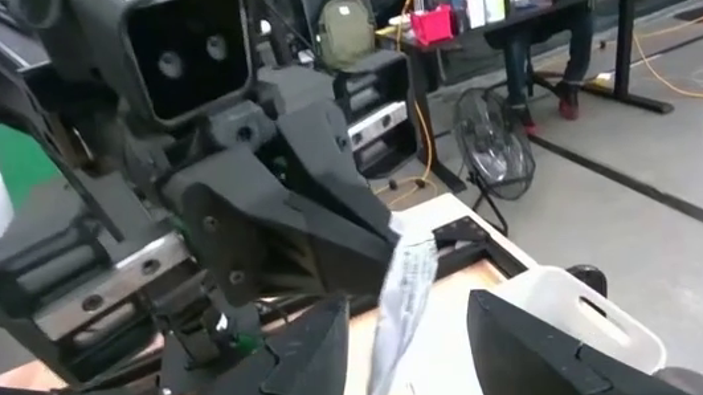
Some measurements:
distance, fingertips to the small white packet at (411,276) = 0.9 centimetres
